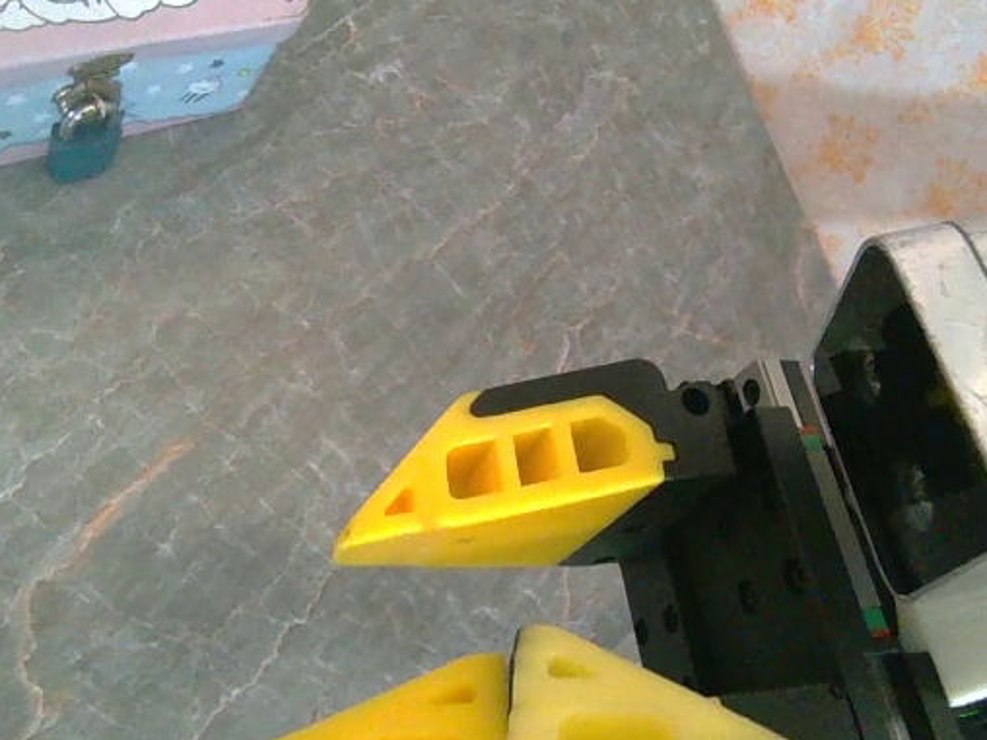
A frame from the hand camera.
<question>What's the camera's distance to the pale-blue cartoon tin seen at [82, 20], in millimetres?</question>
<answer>About 240 mm.</answer>
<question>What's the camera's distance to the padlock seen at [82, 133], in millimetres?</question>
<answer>About 274 mm.</answer>
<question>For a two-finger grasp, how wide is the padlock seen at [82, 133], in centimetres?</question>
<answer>My estimate is 2.2 cm.</answer>
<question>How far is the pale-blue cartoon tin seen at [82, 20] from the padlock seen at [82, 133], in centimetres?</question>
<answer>Looks like 4.6 cm.</answer>
